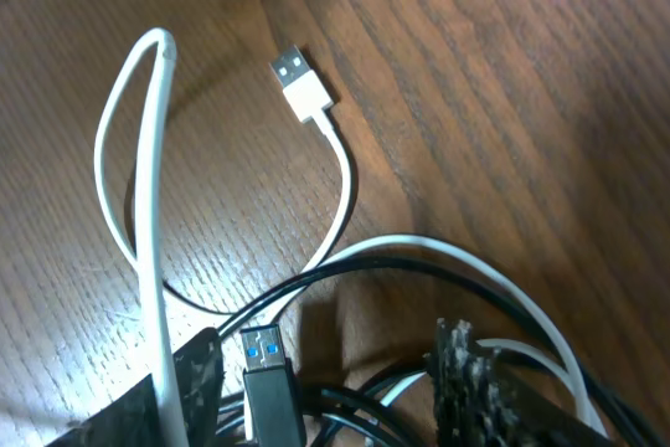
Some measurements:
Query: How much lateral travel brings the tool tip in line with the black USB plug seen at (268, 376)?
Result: left 15 mm
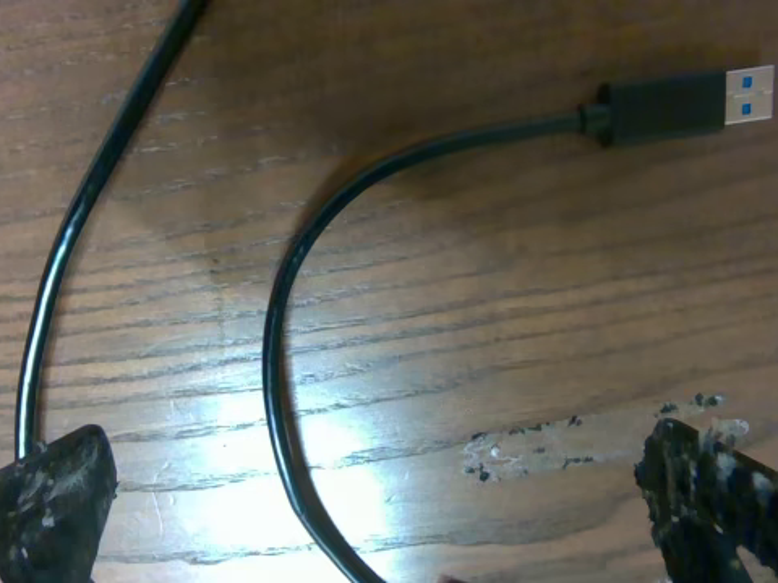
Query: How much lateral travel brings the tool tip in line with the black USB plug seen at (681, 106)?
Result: right 74 mm
